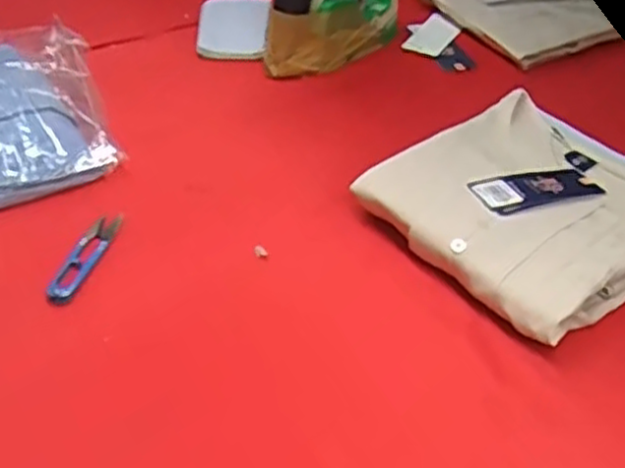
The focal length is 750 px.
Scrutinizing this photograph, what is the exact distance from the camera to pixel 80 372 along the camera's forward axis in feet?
1.76

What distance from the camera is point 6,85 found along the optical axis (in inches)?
27.49

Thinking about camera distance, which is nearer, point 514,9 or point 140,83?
point 140,83

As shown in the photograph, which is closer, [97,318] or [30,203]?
[97,318]

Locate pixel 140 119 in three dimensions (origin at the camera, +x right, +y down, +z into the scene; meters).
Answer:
(-0.166, -0.110, 0.721)

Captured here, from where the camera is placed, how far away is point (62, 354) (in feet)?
1.78

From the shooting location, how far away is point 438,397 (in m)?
0.51

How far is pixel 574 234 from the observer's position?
0.61 meters

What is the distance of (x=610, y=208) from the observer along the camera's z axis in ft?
2.11

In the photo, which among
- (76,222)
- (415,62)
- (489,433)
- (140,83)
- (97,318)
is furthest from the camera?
(415,62)

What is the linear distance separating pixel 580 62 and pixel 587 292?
448 mm

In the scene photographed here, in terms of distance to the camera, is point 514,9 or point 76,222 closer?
point 76,222

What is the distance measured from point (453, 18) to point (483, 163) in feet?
1.17

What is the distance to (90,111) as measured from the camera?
0.70 m

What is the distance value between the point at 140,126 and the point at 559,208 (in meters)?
0.39

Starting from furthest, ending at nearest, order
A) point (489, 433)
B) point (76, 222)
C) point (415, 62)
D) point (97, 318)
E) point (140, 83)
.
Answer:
1. point (415, 62)
2. point (140, 83)
3. point (76, 222)
4. point (97, 318)
5. point (489, 433)

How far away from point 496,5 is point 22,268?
2.158ft

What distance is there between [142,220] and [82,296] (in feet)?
0.30

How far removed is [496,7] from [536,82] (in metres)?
0.13

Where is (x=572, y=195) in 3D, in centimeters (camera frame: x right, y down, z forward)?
(22.8, -3.4, 64.9)

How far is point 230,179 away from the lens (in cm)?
67.6

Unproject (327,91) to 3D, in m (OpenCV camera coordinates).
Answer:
(0.016, -0.156, 0.816)

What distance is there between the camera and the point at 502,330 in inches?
21.87
